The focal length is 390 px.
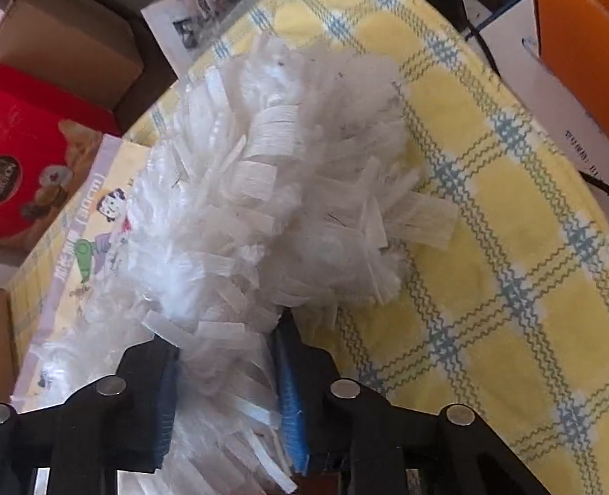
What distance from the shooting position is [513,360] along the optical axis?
0.11m

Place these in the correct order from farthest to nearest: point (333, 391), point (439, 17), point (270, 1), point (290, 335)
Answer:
1. point (270, 1)
2. point (439, 17)
3. point (290, 335)
4. point (333, 391)

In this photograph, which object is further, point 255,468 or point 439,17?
point 439,17

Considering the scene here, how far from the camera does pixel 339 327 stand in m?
0.14

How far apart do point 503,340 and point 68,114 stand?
23.17 inches

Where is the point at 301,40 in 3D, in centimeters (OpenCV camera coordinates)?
(0.2, -10.1, 17.2)

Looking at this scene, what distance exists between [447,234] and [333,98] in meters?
0.06

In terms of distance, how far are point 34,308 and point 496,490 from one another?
0.33 meters

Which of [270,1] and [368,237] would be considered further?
[270,1]

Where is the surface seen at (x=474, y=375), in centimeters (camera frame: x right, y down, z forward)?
(5.6, 4.1, 11.2)

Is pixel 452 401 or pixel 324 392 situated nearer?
pixel 324 392

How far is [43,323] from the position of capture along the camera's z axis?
210mm

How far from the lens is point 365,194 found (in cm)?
12.2

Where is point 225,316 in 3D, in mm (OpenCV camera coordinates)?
(-21, 19, 101)

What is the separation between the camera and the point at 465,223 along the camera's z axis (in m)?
0.12

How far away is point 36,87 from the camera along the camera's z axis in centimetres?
42.9

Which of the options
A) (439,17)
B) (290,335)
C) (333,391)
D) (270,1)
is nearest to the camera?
(333,391)

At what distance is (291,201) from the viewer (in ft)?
0.36

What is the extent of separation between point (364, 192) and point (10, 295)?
0.35m

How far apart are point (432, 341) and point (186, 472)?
86 millimetres

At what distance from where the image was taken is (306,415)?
7.8 cm

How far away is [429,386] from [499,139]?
8.6cm

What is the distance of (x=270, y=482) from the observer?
102 mm
